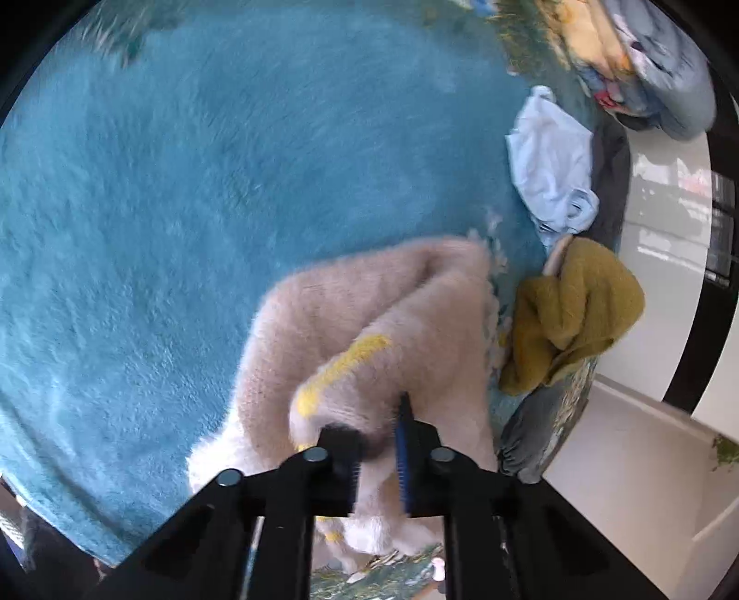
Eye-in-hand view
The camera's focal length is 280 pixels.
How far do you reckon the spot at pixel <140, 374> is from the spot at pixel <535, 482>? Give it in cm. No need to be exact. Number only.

20

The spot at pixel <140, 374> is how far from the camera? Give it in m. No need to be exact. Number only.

0.12

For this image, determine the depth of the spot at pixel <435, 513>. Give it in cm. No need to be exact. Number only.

7

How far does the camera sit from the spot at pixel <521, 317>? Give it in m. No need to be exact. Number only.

0.32

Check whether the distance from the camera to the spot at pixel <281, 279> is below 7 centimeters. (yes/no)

no

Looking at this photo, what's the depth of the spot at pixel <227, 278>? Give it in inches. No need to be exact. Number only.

6

